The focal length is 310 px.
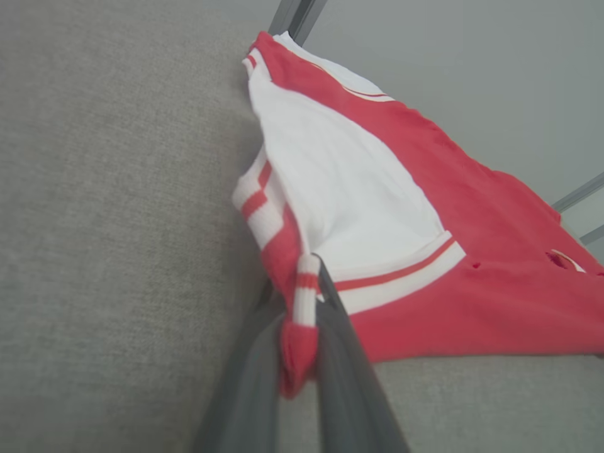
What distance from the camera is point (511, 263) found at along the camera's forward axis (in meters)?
0.20

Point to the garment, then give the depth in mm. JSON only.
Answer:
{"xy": [402, 214], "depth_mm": 149}

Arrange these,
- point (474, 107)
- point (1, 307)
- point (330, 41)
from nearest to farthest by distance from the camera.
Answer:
point (1, 307)
point (330, 41)
point (474, 107)

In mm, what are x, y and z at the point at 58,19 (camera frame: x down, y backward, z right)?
(-94, -136, -110)

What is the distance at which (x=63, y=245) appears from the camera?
0.275 ft

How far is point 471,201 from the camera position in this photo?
0.781 ft

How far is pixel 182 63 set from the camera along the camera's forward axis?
0.17 metres

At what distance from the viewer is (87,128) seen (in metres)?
0.11

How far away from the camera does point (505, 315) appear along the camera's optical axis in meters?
0.17

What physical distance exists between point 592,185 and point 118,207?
1.20m

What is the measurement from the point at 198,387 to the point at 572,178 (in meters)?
1.13

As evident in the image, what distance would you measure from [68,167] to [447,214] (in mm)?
208

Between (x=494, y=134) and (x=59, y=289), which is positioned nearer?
(x=59, y=289)

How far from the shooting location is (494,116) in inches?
27.52

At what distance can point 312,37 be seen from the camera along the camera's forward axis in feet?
1.84

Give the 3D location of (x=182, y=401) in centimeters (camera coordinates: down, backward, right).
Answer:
(4.7, -8.0, -3.2)

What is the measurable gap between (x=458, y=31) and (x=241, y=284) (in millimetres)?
672

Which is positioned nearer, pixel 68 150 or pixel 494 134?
pixel 68 150
